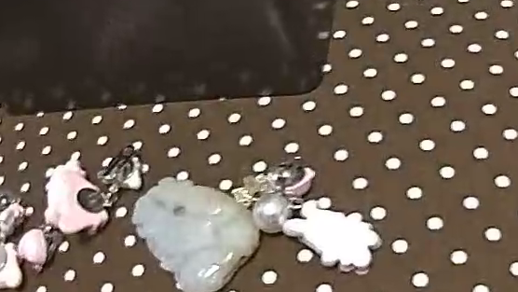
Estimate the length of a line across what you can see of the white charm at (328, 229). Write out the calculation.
Actual span ≈ 2.5 cm
Edges: (302, 207), (370, 264)
Apparent span = √((370 - 302)² + (264 - 207)²) = 89 px
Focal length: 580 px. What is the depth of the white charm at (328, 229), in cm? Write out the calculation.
Distance from the camera = focal length × actual span / apparent span = 580 × 2.5 / 89 = 16.3 cm
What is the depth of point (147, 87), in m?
0.202
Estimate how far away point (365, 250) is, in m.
0.152
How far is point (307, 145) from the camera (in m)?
0.183
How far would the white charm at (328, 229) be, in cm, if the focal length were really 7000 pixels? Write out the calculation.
Distance from the camera = focal length × actual span / apparent span = 7000 × 2.5 / 89 = 196.6 cm
